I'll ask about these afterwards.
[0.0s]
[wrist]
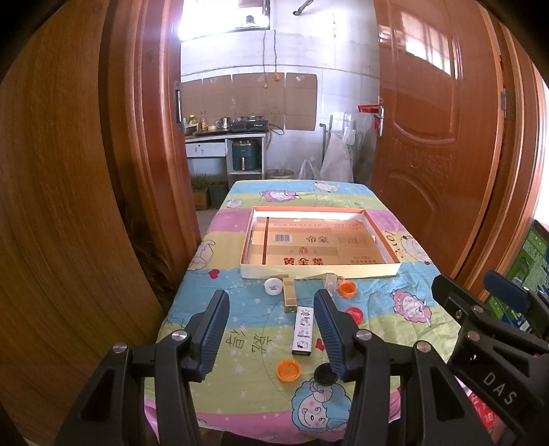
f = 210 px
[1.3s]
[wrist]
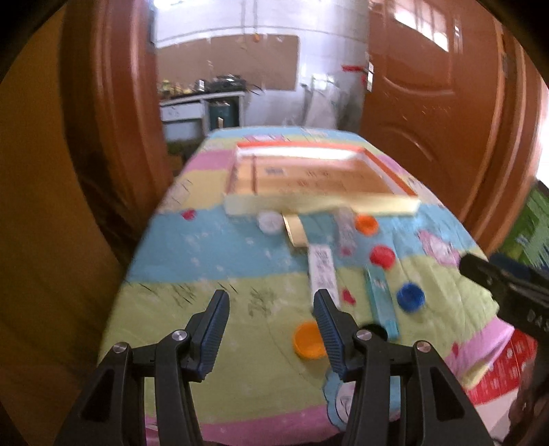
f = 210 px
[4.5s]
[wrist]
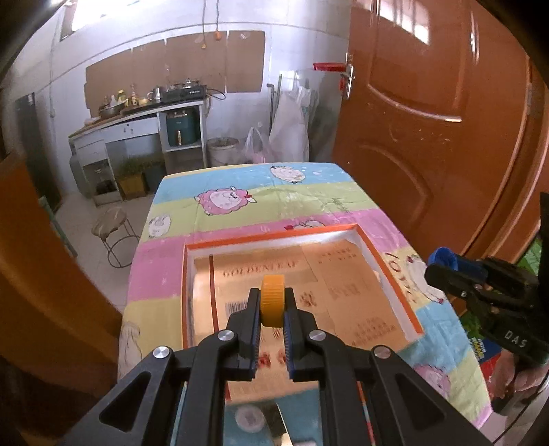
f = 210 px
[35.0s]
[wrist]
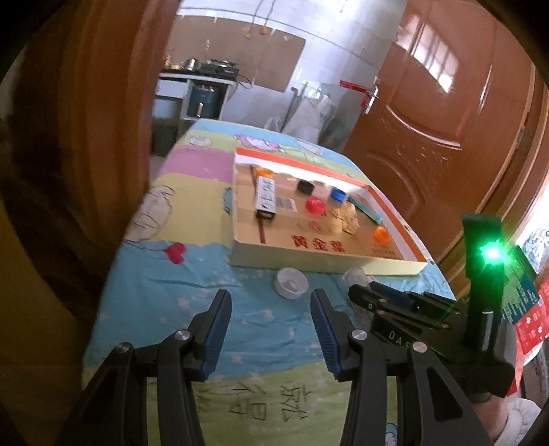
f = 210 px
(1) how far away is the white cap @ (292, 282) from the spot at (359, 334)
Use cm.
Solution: Roughly 11.8 centimetres.
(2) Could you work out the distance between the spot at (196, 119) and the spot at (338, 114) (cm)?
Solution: Close to 117.2 centimetres.
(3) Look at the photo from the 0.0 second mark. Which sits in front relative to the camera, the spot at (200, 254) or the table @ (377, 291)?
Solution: Looks like the table @ (377, 291).
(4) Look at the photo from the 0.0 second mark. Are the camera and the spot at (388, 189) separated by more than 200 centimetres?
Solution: no
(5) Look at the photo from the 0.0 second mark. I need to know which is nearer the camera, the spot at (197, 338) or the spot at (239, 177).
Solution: the spot at (197, 338)
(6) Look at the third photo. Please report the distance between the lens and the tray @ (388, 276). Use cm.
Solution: I'd estimate 28.7 centimetres.
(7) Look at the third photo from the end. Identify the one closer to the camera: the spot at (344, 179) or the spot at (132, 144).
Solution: the spot at (132, 144)
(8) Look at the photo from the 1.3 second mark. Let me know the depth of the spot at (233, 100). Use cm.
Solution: Roughly 147.7 centimetres.
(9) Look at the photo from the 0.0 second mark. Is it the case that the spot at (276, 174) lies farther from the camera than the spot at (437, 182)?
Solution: yes
